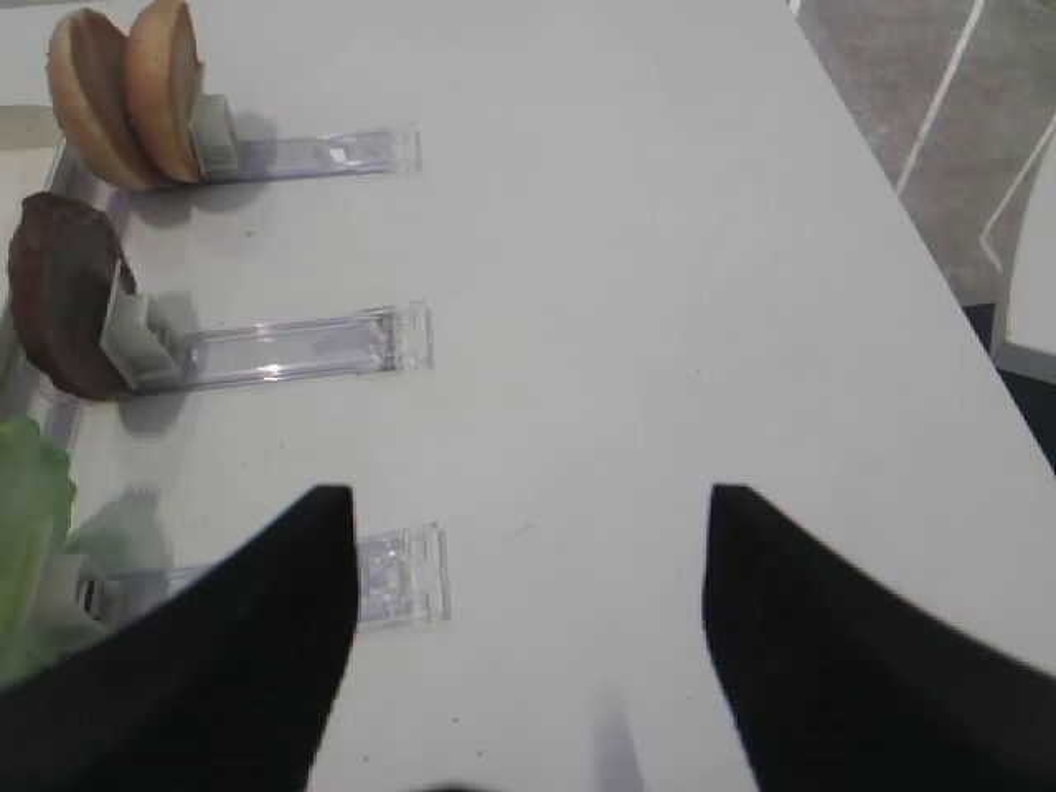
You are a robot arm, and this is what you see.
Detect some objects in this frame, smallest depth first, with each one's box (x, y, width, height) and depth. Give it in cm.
1. green toy lettuce: [0, 417, 76, 269], 29.6 cm
2. clear plastic rail: [109, 525, 343, 107], 33.3 cm
3. toy burger bun: [124, 0, 79, 182], 40.0 cm
4. toy burger bun: [46, 8, 119, 182], 40.3 cm
5. clear plastic rail: [137, 302, 295, 92], 40.5 cm
6. clear plastic rail: [190, 94, 231, 89], 46.8 cm

